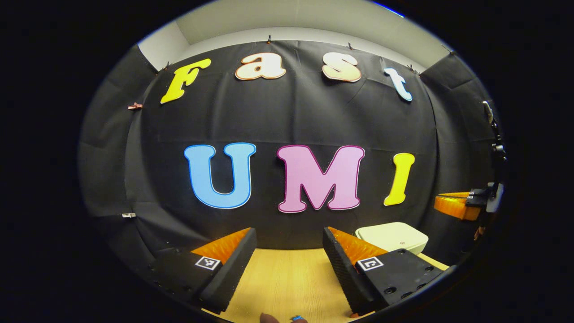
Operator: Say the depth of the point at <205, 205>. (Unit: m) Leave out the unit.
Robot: 0.542
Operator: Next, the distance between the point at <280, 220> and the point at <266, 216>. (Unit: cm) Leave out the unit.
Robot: 6.2
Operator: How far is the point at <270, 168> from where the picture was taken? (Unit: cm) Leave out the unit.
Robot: 54.0
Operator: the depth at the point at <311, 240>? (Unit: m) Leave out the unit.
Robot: 0.590
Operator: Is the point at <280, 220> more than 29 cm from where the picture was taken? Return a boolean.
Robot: true
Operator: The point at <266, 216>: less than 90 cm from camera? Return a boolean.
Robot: true
